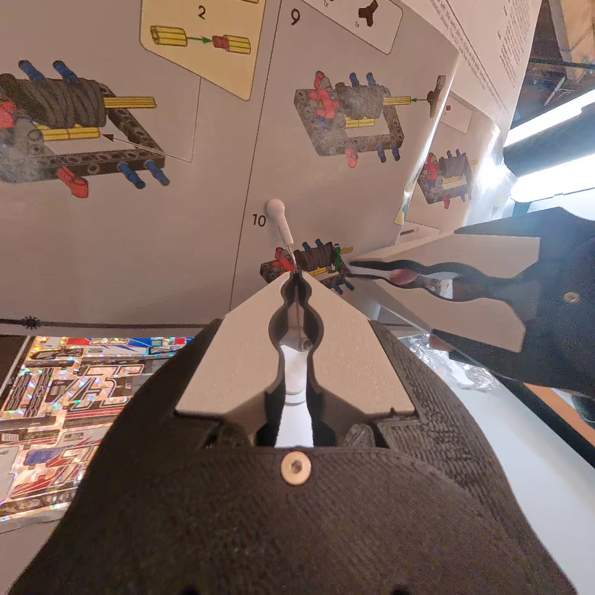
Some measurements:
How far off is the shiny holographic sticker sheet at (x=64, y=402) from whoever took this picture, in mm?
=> 224 millimeters.
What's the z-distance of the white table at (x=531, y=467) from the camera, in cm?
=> 43.4 centimeters.
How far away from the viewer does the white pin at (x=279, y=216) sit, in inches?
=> 5.4 inches.
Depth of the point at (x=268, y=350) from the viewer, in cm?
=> 8.3 centimeters.
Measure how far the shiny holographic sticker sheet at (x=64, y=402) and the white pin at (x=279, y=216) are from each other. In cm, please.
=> 25.8 centimeters.
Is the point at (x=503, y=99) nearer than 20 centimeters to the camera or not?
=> No.
